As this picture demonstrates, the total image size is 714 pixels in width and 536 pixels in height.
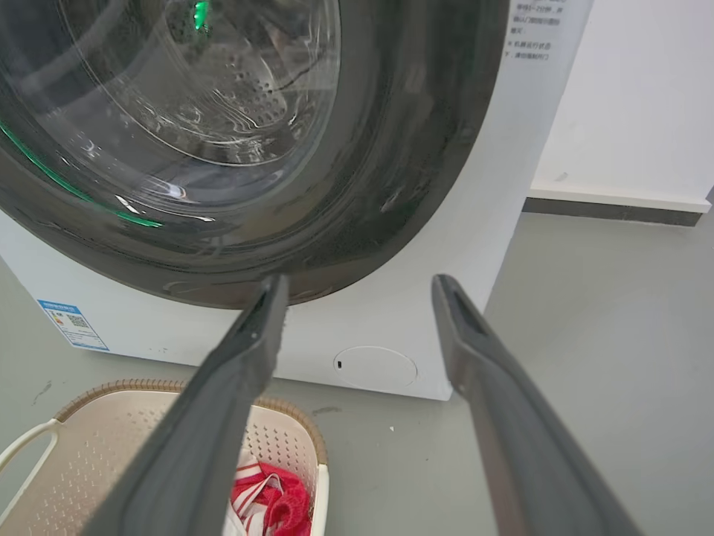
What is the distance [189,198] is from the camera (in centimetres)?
36.3

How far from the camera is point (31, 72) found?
30.8cm

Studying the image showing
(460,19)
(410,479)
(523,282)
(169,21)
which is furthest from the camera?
(523,282)

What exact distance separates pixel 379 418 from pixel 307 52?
47.5 cm

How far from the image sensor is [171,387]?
1.353 feet

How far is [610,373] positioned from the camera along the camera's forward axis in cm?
59.7

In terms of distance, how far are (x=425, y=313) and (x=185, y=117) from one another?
0.322 m

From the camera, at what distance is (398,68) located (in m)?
0.228

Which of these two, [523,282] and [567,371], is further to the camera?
[523,282]

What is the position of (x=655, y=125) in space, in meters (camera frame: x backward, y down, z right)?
(-0.770, -0.306, 0.640)

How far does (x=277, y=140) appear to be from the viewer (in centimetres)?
33.3

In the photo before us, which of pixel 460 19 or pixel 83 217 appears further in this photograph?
pixel 83 217

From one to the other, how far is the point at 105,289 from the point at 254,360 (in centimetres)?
49.9

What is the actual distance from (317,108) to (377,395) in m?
0.434

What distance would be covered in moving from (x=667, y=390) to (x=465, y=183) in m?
0.551

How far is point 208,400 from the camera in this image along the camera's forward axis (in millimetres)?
75

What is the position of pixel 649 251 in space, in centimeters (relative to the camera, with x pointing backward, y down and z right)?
(-83.2, -3.7, 67.0)

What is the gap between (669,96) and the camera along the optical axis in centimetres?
72.8

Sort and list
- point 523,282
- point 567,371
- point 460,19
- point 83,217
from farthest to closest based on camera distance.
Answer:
point 523,282 → point 567,371 → point 83,217 → point 460,19

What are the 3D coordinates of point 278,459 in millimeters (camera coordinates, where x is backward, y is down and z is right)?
(-448, 235, -97)

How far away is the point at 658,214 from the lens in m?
0.905

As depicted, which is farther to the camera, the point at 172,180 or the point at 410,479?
the point at 410,479

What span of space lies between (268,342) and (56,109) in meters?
0.386
